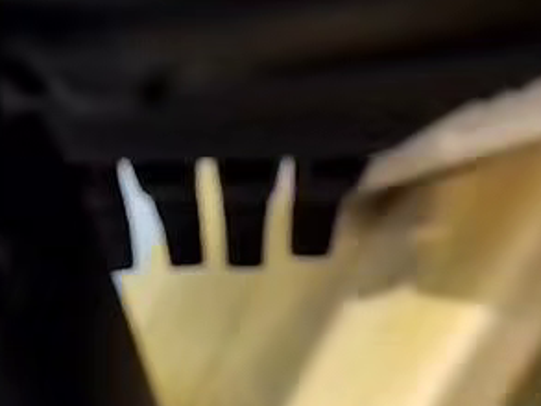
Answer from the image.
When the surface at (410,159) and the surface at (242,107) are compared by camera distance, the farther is the surface at (410,159).
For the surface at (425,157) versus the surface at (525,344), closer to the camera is the surface at (525,344).
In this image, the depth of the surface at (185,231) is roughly 143 mm.
